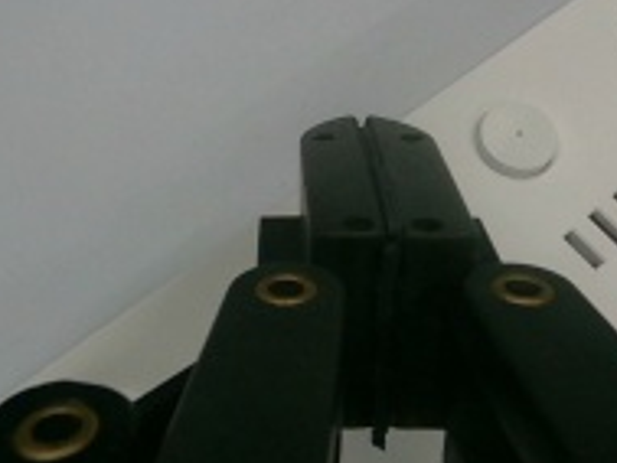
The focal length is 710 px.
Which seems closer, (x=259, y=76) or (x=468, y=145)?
(x=468, y=145)

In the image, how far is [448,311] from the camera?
0.083m

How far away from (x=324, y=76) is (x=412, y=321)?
10.1 cm

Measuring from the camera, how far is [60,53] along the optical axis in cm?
17.5

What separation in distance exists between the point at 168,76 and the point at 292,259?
0.097 metres

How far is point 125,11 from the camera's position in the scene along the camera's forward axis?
181 millimetres

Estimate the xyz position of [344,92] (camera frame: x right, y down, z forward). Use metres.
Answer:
(0.009, -0.033, 0.170)

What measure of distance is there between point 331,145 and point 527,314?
4.2 cm

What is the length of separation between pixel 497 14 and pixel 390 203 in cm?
11.2

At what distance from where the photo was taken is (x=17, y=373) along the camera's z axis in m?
0.143

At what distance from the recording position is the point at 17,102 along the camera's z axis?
16.9cm

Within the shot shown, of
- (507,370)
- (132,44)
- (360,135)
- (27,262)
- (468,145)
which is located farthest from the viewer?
(132,44)

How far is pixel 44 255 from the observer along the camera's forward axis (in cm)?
15.3

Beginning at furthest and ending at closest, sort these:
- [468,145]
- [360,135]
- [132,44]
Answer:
[132,44], [468,145], [360,135]

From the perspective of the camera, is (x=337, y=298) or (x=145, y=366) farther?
(x=145, y=366)

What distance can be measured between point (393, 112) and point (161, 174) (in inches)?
2.21

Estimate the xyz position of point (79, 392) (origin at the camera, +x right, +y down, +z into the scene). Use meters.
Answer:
(-0.021, 0.015, 0.065)

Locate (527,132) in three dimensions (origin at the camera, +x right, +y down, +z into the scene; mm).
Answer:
(40, -18, 128)

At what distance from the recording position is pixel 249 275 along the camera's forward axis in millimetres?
79

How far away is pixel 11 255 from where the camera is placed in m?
0.153

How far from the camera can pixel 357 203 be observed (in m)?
0.089

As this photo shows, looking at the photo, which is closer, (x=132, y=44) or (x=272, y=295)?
(x=272, y=295)

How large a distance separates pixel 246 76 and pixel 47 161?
5.1cm
